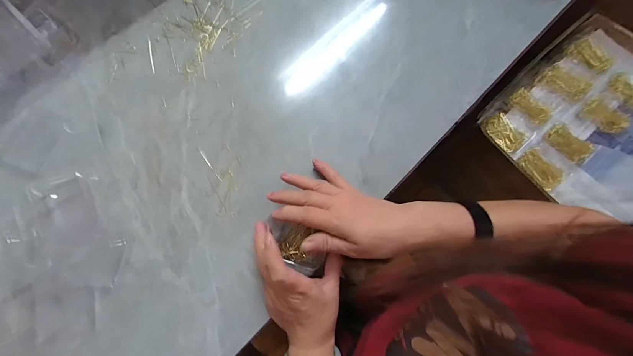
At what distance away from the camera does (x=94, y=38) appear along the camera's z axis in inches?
16.40

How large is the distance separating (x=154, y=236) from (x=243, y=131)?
17.6 centimetres

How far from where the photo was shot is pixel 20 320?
337 mm

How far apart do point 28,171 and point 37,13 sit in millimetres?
233

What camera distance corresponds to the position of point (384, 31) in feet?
1.383

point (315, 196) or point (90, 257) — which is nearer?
point (315, 196)

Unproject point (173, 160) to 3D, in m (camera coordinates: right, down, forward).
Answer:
(-0.191, -0.023, 0.381)

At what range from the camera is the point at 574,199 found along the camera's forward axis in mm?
488

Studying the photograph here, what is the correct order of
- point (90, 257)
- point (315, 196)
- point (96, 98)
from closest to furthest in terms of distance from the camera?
1. point (315, 196)
2. point (90, 257)
3. point (96, 98)

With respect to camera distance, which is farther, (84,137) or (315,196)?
(84,137)

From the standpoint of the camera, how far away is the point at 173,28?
16.77 inches

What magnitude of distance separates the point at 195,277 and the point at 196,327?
58 mm

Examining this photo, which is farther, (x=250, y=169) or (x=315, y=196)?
(x=250, y=169)

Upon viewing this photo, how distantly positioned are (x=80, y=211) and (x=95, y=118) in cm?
12.8

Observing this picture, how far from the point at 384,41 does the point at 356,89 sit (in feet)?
0.283

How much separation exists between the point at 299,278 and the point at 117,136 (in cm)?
31.3

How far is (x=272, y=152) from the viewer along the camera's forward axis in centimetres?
38.1

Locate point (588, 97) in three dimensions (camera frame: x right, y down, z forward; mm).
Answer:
(492, -145, 515)

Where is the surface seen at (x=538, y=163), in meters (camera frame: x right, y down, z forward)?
(0.378, -0.024, 0.485)

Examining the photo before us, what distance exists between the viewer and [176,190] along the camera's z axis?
37.3cm

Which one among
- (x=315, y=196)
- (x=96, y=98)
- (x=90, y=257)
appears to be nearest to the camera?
(x=315, y=196)

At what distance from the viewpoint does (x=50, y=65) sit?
40.3cm

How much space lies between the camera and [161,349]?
0.335 meters
